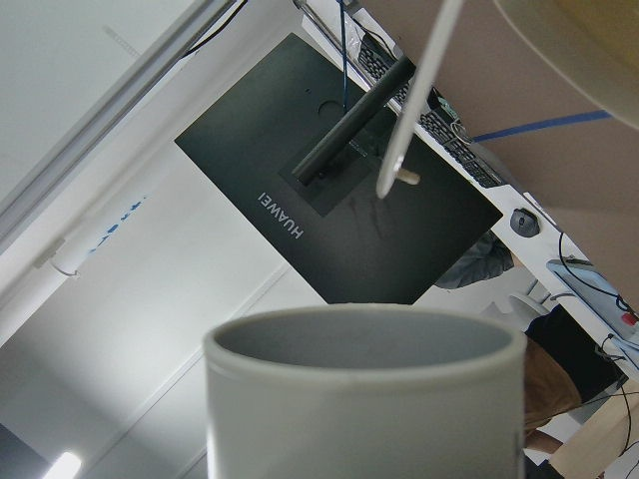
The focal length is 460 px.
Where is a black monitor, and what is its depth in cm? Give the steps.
Position in the image: (362, 248)
Edge pixels: (240, 81), (436, 280)
Span in the image = sqrt((436 - 240)^2 + (280 - 81)^2) = 279 px
Physical span: about 52.0 cm
Depth = focal length * physical span / span in the image = 460 * 52.0 / 279 = 85.7 cm
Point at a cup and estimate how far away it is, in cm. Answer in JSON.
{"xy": [337, 391], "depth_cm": 8.7}
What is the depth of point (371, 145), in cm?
81.1
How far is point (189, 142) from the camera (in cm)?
87.9
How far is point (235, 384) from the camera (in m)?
0.097
